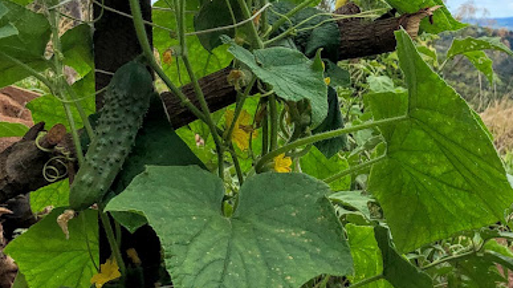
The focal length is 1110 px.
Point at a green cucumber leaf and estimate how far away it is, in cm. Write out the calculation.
Position in the image: (237, 243)
Edges: (108, 209), (349, 256)
Apparent span = sqrt((349 - 108)^2 + (256 - 209)^2) = 246 px
Actual span: about 17.4 cm
Depth = focal length * actual span / apparent span = 1110 * 17.4 / 246 = 78.5 cm
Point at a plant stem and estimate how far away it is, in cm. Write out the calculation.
Position in the image: (324, 137)
Edges: (255, 162), (406, 114)
Apparent span = sqrt((406 - 255)^2 + (162 - 114)^2) = 158 px
Actual span: about 12.7 cm
Depth = focal length * actual span / apparent span = 1110 * 12.7 / 158 = 89.2 cm
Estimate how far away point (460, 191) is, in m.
0.888
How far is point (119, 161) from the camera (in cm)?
86.2
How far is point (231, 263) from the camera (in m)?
0.774
